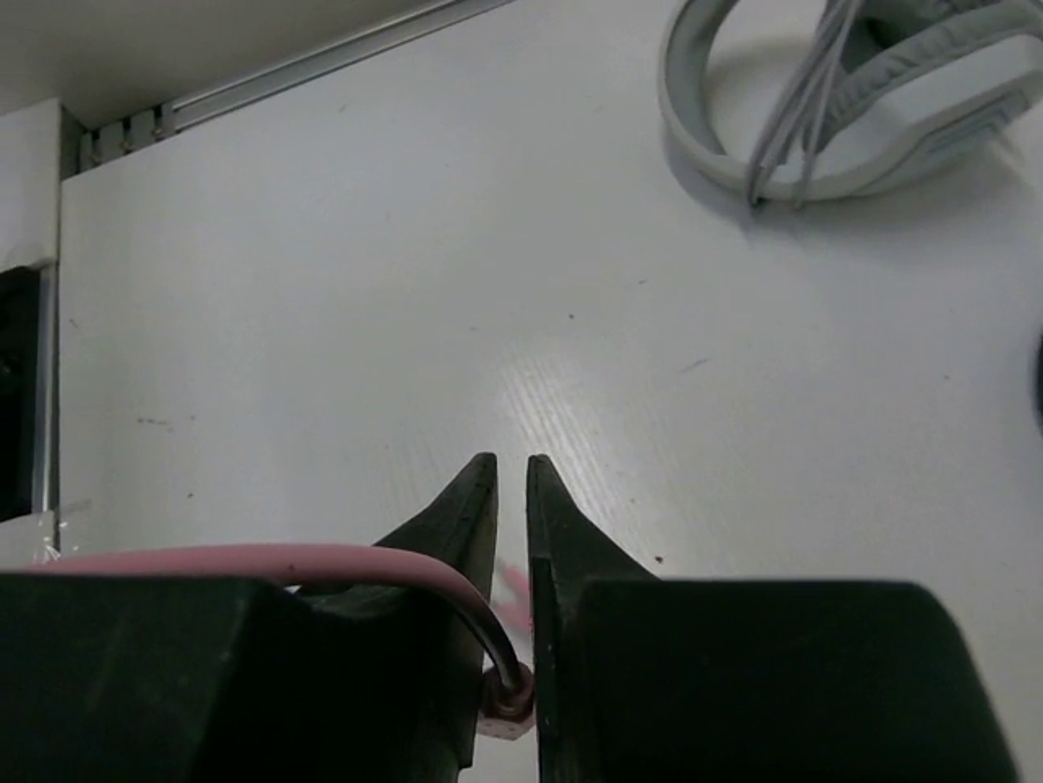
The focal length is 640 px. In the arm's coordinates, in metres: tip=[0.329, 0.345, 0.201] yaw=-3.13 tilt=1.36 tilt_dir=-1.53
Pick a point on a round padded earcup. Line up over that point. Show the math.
Round padded earcup: pixel (980, 28)
Where the gripper would land: (579, 601)
Error right in the picture ≈ 0.205 m
Error up in the picture ≈ 0.236 m
Picture right, in the arm's axes = (cos(yaw), sin(yaw)) = (cos(-3.13), sin(-3.13)) = (-1.000, -0.012)
Picture up, in the arm's axes = (-sin(yaw), cos(yaw)) = (0.012, -1.000)
Move = error right · picture right + error up · picture up = 0.205 · (-1.000, -0.012) + 0.236 · (0.012, -1.000) = (-0.202, -0.238) m
Target = tip + move = (0.329, 0.345) + (-0.202, -0.238) = (0.127, 0.107) m
Length of the move = √((-0.202)² + (-0.238)²) = 0.312 m
Lined up already (within 0.02 m)? 0.312 ≥ 0.02, so no
